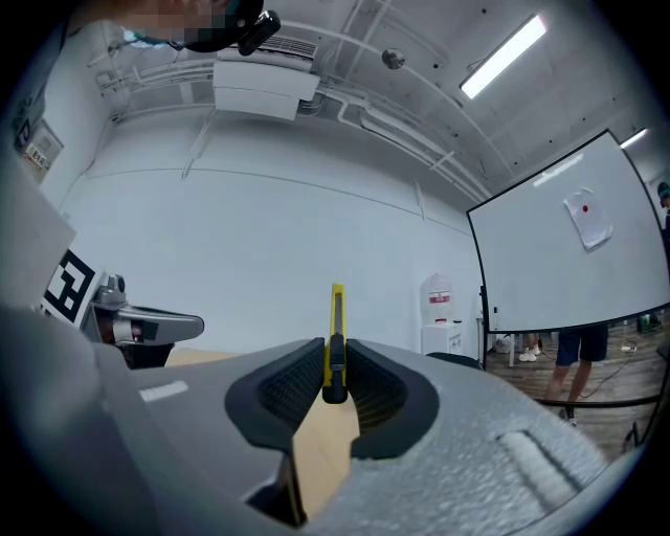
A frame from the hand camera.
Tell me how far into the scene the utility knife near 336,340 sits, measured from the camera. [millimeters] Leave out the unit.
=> 106
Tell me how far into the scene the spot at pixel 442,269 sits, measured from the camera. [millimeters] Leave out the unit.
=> 1638
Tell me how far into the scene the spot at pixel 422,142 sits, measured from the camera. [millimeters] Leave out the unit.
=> 1297
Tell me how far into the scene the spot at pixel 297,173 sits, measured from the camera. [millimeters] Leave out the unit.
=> 1253
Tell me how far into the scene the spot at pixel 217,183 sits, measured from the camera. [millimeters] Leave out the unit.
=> 984
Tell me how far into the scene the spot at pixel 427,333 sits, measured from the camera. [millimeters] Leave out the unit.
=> 1251
